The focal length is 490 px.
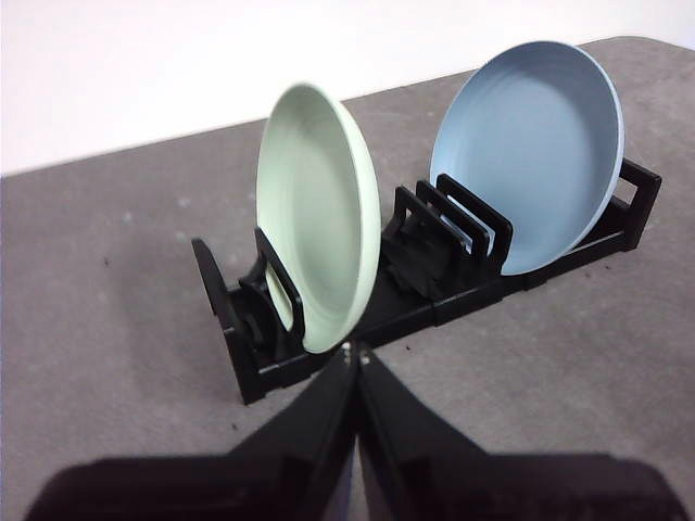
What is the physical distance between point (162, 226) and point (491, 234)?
350mm

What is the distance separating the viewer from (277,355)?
36.5cm

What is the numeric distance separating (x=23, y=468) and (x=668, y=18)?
4.154 ft

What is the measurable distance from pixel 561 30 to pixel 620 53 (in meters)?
0.114

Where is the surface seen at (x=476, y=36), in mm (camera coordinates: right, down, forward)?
(205, -383, 843)

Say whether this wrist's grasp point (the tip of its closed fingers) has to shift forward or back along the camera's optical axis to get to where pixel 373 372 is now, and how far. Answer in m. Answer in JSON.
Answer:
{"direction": "back", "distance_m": 0.022}

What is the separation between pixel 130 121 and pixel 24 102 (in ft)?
0.402

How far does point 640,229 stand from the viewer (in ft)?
1.522

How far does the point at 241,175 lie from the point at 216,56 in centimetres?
18.8

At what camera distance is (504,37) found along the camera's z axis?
87.0 cm

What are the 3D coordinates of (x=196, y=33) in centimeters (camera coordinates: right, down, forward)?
(-21.1, -30.1, 65.4)

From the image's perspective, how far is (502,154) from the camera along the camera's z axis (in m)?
0.459

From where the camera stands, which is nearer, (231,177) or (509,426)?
(509,426)

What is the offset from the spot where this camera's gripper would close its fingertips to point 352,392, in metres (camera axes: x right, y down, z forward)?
(-0.001, 0.002, -0.024)

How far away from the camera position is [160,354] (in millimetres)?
402

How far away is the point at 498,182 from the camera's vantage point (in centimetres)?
46.1

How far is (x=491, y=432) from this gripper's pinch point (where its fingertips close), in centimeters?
24.3

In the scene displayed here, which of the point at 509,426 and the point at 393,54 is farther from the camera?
the point at 393,54

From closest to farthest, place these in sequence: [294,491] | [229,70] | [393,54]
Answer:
[294,491]
[229,70]
[393,54]

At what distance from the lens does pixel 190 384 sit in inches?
14.89

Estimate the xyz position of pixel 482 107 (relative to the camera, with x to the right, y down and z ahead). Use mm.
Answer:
(120, -145, 467)

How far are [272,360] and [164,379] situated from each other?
89 mm

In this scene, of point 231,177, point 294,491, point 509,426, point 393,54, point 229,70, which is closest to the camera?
point 294,491

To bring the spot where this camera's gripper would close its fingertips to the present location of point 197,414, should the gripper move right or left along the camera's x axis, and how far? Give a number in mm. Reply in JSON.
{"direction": "left", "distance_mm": 115}

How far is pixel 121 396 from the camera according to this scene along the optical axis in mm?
372

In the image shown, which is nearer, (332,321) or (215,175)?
(332,321)

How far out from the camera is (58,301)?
454 mm
